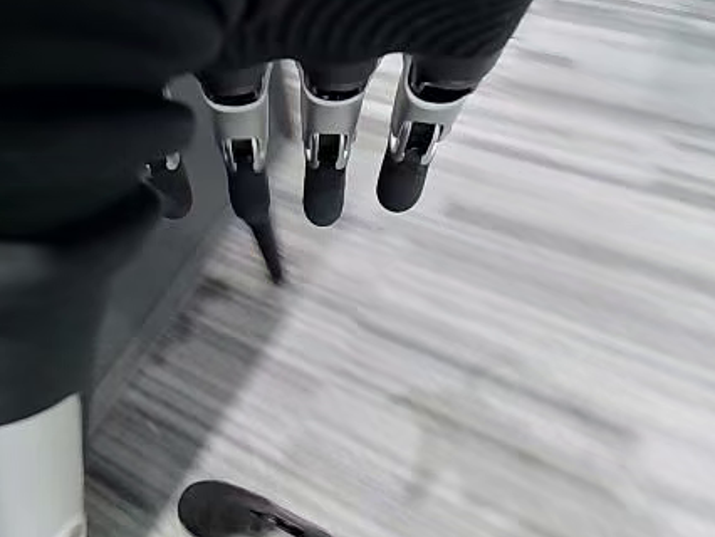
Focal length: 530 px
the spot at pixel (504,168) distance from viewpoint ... 83.0 cm
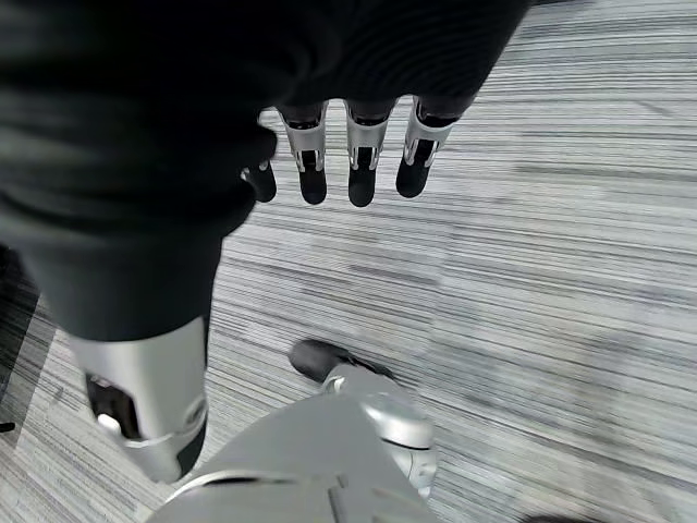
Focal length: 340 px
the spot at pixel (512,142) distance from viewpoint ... 62.0 cm
